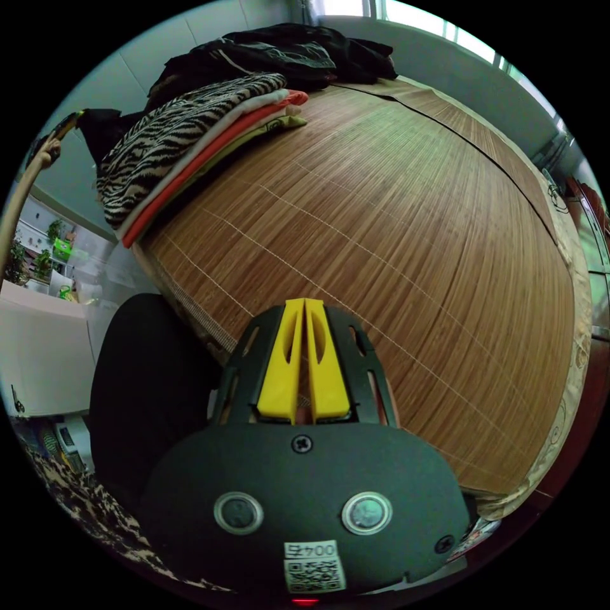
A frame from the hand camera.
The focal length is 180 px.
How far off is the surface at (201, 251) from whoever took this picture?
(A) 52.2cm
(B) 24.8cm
B
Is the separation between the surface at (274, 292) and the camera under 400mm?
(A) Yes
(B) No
A
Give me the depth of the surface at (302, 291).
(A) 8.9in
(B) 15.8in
A
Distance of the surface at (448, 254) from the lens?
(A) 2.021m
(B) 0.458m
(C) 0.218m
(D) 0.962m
C
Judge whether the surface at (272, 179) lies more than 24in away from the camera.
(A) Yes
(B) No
B
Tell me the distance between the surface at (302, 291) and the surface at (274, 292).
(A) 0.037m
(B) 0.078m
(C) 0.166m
A
